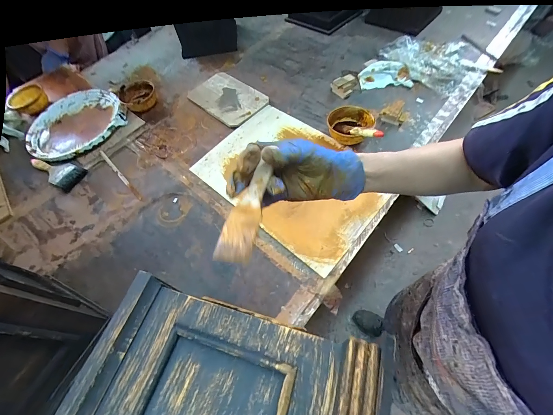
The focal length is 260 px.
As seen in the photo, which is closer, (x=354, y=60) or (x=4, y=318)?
(x=4, y=318)

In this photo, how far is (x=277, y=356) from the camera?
0.859 feet

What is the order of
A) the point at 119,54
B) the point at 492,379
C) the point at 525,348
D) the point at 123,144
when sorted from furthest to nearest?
the point at 119,54 → the point at 123,144 → the point at 492,379 → the point at 525,348

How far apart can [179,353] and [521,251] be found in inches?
12.82

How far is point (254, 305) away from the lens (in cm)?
49.2

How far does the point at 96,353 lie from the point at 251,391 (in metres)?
0.175

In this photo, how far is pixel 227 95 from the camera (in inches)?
31.48

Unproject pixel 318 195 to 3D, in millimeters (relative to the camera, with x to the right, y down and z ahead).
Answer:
(49, -14, 297)

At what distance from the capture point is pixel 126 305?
300 millimetres

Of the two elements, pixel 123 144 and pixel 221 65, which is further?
pixel 221 65

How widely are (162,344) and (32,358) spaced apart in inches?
8.92

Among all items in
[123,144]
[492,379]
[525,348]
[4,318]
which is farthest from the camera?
[123,144]

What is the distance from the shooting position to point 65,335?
38.7 cm

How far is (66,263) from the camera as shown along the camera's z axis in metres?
0.565

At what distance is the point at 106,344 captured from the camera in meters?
0.281

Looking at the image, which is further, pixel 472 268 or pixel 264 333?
pixel 264 333

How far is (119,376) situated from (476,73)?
1.004 meters

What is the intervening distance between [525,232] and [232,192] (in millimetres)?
234

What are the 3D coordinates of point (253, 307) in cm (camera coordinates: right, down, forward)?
(-4.4, 19.1, 49.0)

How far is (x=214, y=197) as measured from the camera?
0.625 metres

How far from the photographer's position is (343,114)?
0.653m

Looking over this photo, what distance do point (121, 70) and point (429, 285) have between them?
118.0cm

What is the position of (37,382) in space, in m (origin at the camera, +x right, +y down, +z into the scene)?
(-0.344, 0.251, 0.368)
